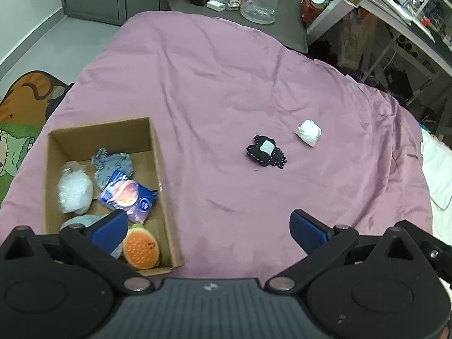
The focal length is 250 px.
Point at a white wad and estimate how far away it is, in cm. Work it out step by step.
Pixel: (309, 133)
Opposite edges: (300, 124), (317, 140)
Apparent size = √((317 - 300)² + (140 - 124)²) = 23 px
Physical size ≈ 4.4 cm
Distance = focal length × physical size / apparent size = 250 × 4.4 / 23 = 47.8 cm
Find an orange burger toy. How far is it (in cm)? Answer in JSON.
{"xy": [141, 252], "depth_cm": 29.7}
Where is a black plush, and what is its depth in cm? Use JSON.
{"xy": [266, 151], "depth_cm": 41.5}
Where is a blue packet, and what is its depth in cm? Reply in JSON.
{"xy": [128, 197], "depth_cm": 32.8}
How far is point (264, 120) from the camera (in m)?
0.46
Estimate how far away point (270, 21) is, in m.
0.69
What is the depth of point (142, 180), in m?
0.37
